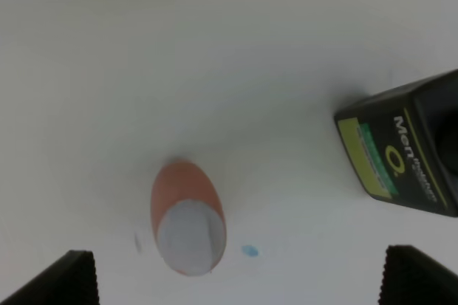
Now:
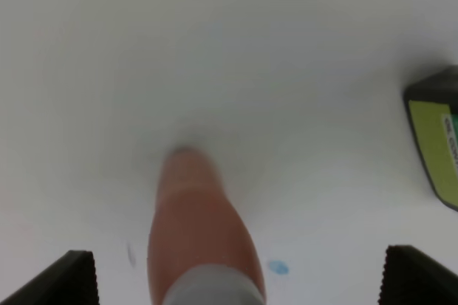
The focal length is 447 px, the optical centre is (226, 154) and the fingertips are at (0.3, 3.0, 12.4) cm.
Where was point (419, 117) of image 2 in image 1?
[343, 130]
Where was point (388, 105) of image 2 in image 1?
[324, 126]
